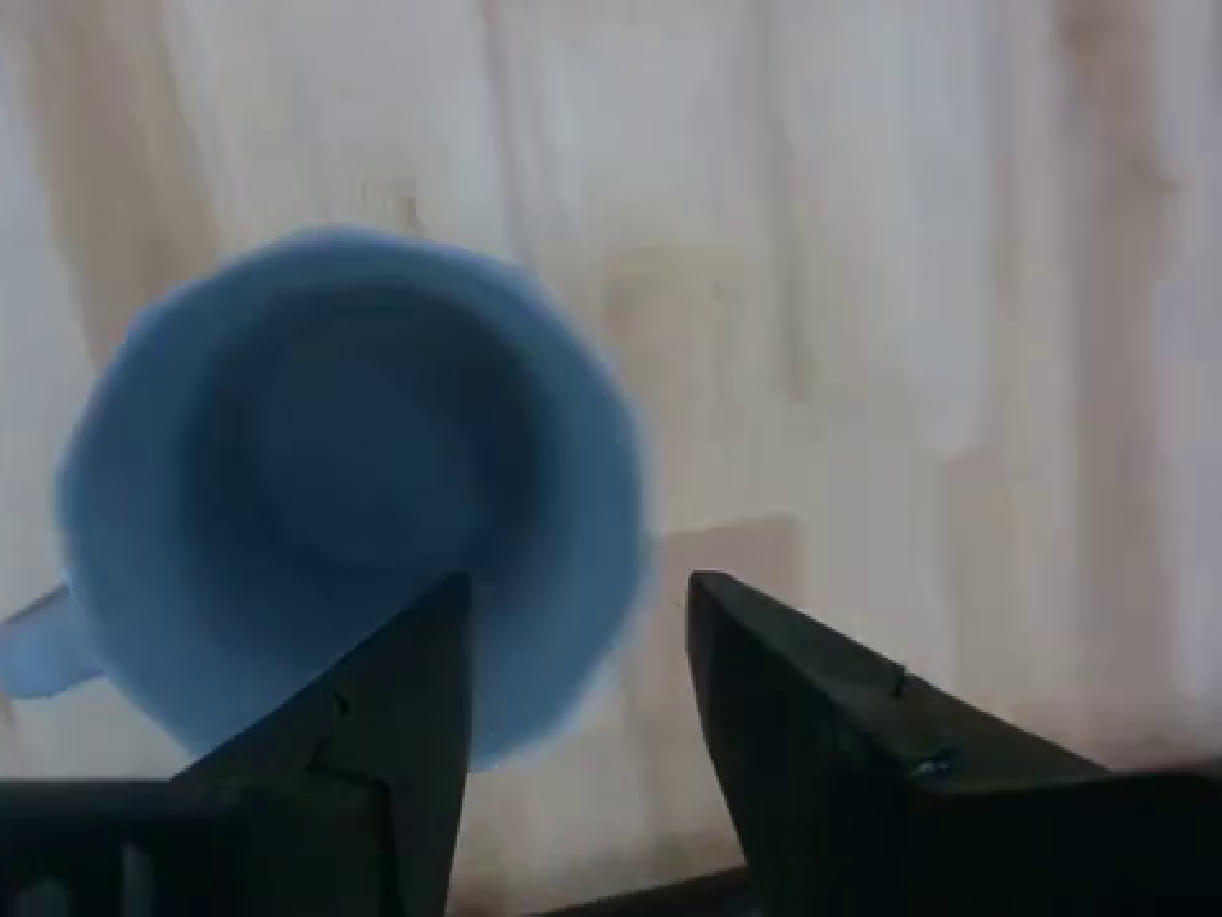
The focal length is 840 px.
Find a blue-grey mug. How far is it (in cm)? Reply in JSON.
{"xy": [352, 437], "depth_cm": 20.9}
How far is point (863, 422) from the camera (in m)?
0.23
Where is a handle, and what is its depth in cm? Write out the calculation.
Pixel: (39, 648)
Edges: (21, 613), (58, 692)
Apparent span = √((58 − 21)² + (692 − 613)²) = 87 px
Physical span ≈ 2.3 cm
Depth = focal length × physical span ÷ apparent span = 840 × 2.3 ÷ 87 = 22.2 cm
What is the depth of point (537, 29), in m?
0.20
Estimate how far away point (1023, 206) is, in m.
0.22
